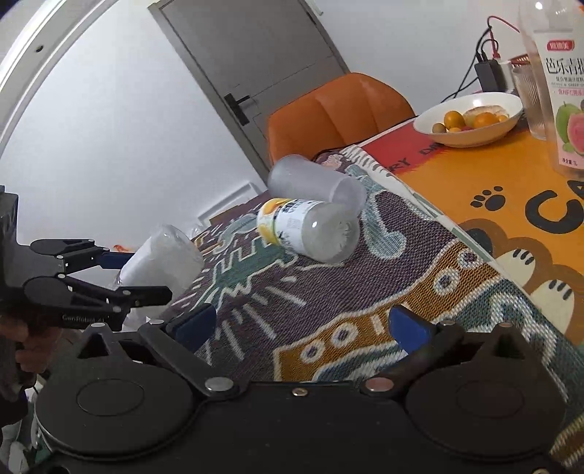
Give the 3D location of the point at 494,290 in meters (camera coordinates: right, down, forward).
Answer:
(0.128, 0.032, 0.143)

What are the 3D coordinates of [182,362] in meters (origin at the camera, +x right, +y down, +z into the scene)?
(-0.032, 0.033, 0.064)

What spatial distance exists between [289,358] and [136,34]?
2087 millimetres

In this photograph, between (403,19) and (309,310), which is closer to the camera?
(309,310)

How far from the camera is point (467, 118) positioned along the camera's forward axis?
0.34 m

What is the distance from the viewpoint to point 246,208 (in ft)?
2.01

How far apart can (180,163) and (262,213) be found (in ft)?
5.25

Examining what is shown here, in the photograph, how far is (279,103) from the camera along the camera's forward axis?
1.57m

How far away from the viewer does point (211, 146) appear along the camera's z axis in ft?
5.40

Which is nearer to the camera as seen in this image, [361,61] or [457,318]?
[457,318]

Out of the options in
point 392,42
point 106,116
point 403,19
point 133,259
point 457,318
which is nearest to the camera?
point 457,318

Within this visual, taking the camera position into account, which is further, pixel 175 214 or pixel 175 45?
pixel 175 214

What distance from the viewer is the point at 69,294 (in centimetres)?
14.3

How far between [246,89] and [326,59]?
55.1 centimetres

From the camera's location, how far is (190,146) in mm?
1624

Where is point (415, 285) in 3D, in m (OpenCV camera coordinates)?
(0.091, 0.034, 0.199)

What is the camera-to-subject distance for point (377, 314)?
19.9cm

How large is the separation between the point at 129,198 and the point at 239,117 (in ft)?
3.26

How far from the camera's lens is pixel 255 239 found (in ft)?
1.44

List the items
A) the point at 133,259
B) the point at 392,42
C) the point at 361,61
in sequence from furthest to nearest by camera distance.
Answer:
the point at 361,61 → the point at 392,42 → the point at 133,259

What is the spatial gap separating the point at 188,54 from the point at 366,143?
150.2cm

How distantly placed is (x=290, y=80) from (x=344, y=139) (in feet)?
3.26

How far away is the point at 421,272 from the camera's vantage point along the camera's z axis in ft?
0.66
